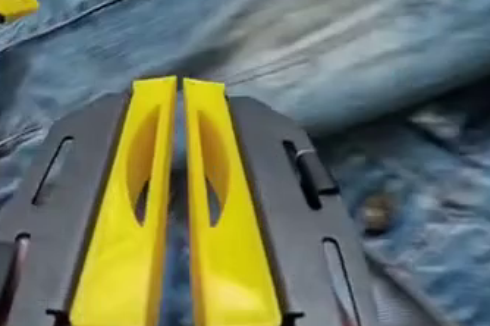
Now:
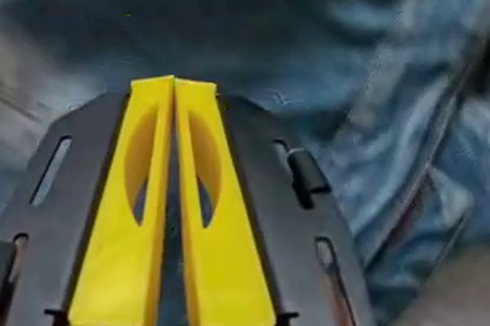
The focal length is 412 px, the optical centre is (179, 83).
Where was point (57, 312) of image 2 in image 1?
on the gripper
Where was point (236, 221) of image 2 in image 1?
moved
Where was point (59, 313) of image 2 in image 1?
on the gripper
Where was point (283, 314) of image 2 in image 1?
on the gripper
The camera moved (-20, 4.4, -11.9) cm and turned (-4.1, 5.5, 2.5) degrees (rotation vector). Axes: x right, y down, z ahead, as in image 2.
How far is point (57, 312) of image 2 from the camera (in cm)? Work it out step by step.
Same point in image 1: it moves with the camera, so can't triangulate
Estimated depth ≈ 6.0 cm
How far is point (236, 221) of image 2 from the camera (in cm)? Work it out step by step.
Same point in image 1: it moved, so can't triangulate
Estimated depth ≈ 7.6 cm
